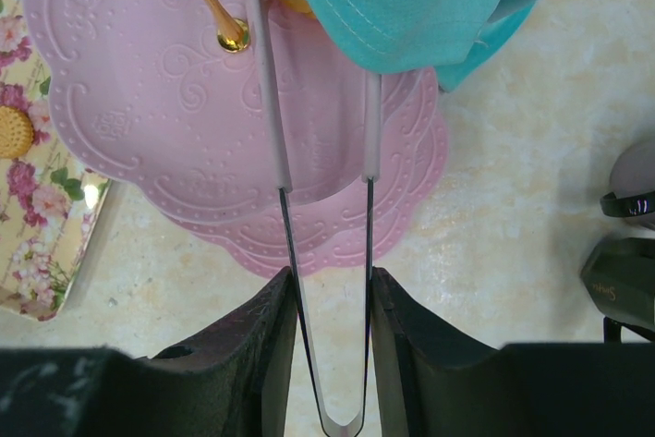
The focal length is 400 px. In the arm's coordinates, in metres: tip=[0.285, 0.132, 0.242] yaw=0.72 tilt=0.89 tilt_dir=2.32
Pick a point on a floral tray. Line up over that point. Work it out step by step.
Floral tray: pixel (28, 199)
Going straight down, the gripper lands at: (347, 244)
Gap right in the image ≈ -0.304 m
Gap up in the image ≈ 0.040 m
Image right, in the arm's axes = (cos(yaw), sin(yaw)) = (cos(0.72), sin(0.72)) = (0.752, 0.659)
Image up, in the arm's axes = (-sin(yaw), cos(yaw)) = (-0.659, 0.752)
Move = gap right × image right + gap up × image up = -0.304 × (0.752, 0.659) + 0.040 × (-0.659, 0.752) = (-0.255, -0.170) m
Target = tip + move = (0.285, 0.132) + (-0.255, -0.170) = (0.030, -0.038) m
Length of the move = √((-0.255)² + (-0.170)²) = 0.306 m
Lined up already (within 0.02 m)? 0.306 ≥ 0.02, so no
